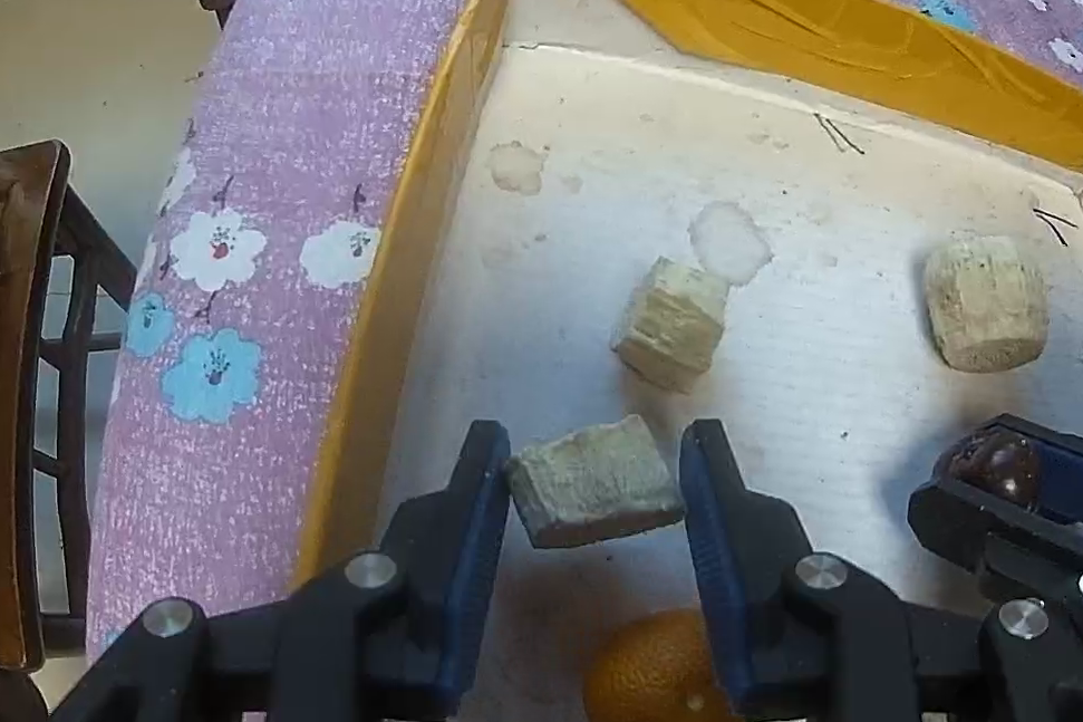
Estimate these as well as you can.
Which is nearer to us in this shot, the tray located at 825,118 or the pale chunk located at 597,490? the pale chunk
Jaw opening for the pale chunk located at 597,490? approx. 2.5 cm
